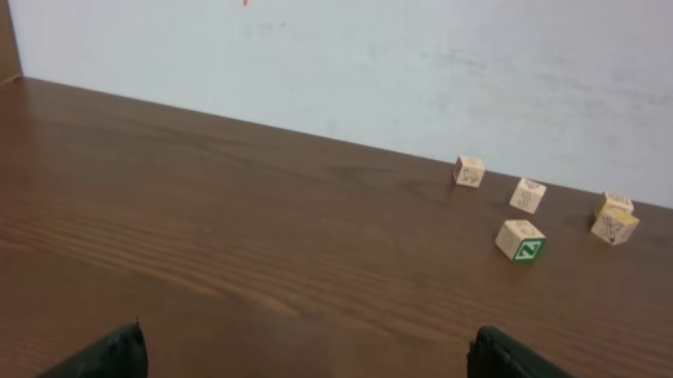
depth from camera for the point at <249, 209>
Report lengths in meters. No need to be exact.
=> 0.43
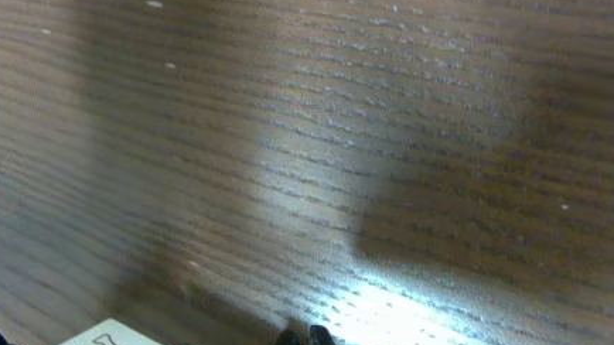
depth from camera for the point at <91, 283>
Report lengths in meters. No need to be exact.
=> 0.15
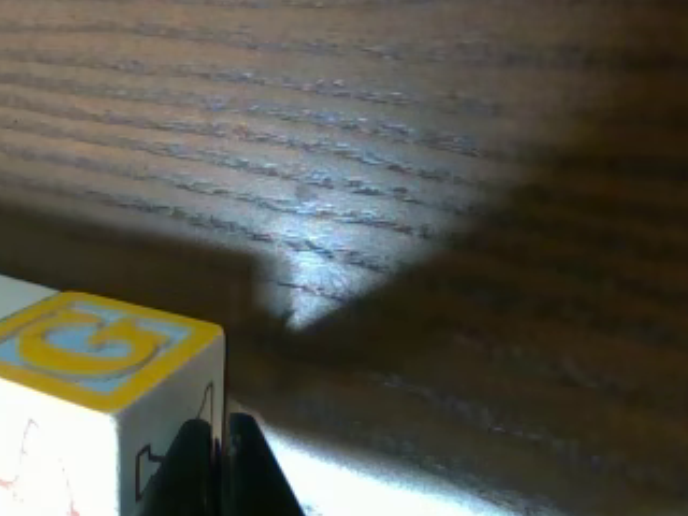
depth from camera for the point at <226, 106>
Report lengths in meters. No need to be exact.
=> 0.09
